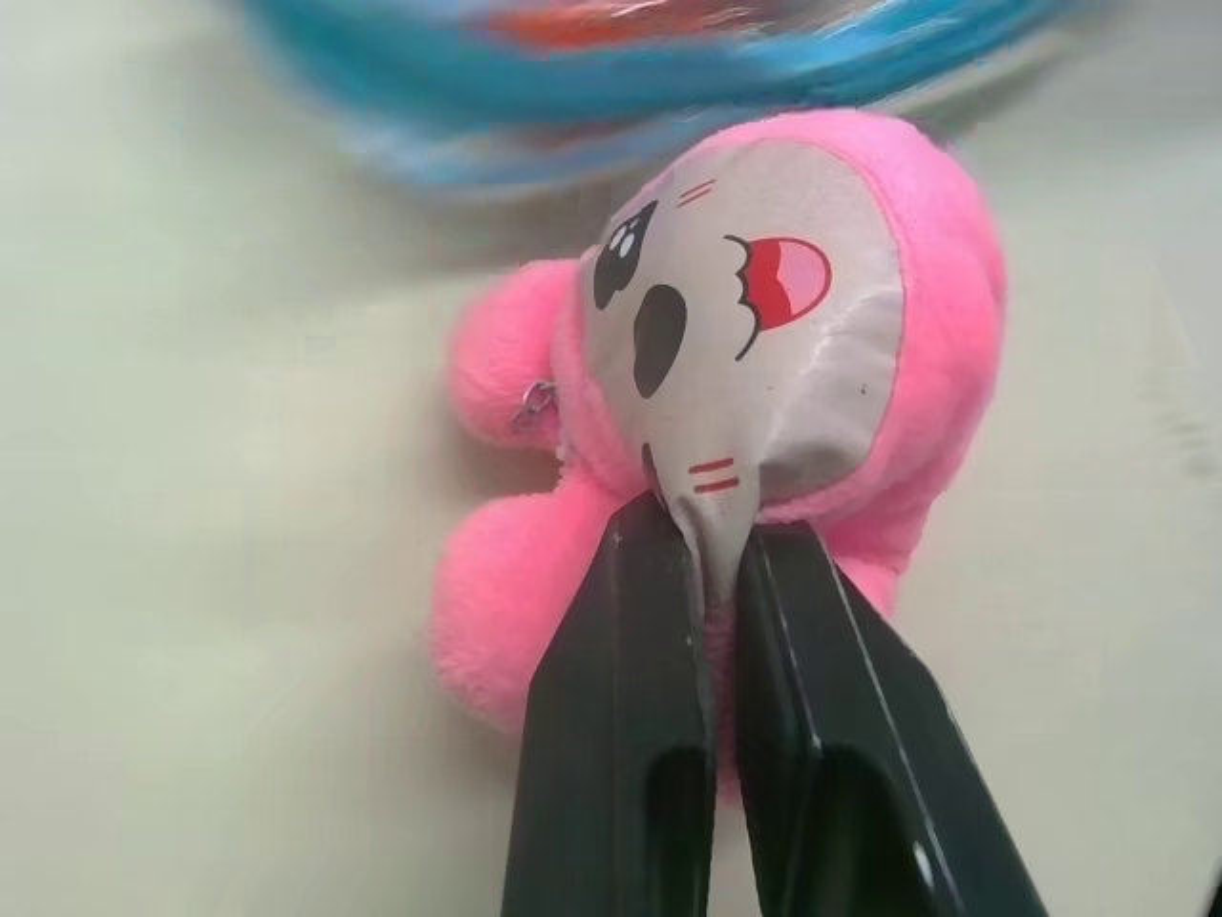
<question>Can you tell whether the grey face fabric near x=745, y=291 is broader than 70 millimetres? Write 1 for yes and 0 for no.</question>
<answer>0</answer>
<question>What's the camera's distance to the pink plush toy near x=770, y=348, in mm?</question>
<answer>83 millimetres</answer>
<question>Please report the distance between the lens and the grey face fabric near x=745, y=291. Give it in mm.</question>
<answer>88 millimetres</answer>
